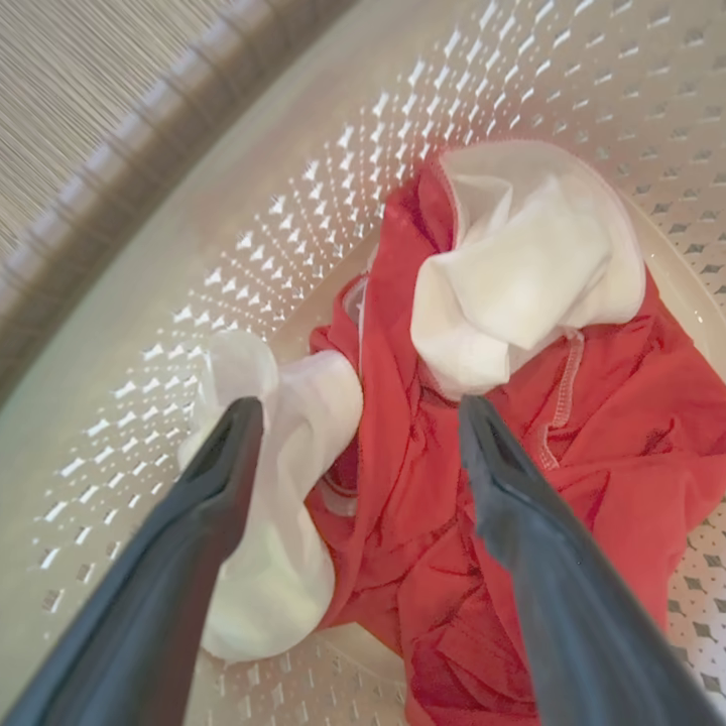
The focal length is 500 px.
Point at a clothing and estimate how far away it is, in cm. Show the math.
Location: (274, 586)
Edges: (234, 660), (280, 368)
Apparent size = sqrt((280 - 234)^2 + (660 - 368)^2) = 296 px
Actual size: about 9.7 cm
Depth = focal length * actual size / apparent size = 500 * 9.7 / 296 = 16.4 cm
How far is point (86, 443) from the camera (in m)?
0.117
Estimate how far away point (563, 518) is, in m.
0.074
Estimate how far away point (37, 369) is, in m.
0.085
